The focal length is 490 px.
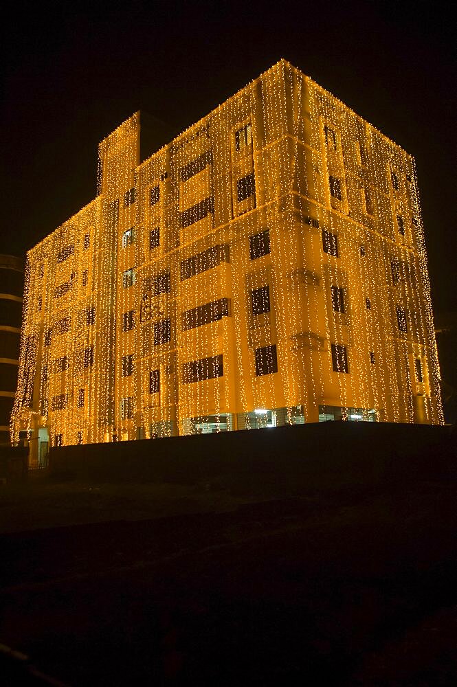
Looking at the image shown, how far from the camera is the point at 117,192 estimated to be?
37.1m

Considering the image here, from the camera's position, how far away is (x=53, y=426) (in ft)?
130

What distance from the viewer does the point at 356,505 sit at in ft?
43.7

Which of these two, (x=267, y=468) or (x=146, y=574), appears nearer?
(x=146, y=574)

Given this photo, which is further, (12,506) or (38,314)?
(38,314)

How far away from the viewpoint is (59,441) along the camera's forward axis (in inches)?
1512

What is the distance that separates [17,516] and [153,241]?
2274cm

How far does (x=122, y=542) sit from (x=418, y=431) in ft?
45.5

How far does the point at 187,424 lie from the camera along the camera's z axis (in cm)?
2852

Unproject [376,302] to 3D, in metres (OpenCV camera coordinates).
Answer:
(8.52, -2.36, 28.20)

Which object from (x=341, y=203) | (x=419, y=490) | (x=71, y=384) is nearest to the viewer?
(x=419, y=490)

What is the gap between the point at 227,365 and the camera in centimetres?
2623

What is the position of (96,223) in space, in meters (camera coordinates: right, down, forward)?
(-10.49, -9.53, 38.88)

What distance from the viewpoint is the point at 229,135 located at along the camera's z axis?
95.3 ft

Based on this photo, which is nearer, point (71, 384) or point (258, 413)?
point (258, 413)

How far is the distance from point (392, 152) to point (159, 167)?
15828mm

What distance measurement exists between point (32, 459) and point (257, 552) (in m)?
30.7

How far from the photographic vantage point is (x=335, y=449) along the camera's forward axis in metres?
17.0

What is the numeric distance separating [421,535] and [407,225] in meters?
26.5

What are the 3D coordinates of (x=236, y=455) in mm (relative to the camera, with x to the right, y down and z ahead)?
(323, 4378, 19172)

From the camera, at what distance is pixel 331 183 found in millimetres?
27531

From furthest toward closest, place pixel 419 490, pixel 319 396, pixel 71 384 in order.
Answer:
pixel 71 384
pixel 319 396
pixel 419 490

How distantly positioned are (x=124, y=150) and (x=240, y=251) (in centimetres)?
1614
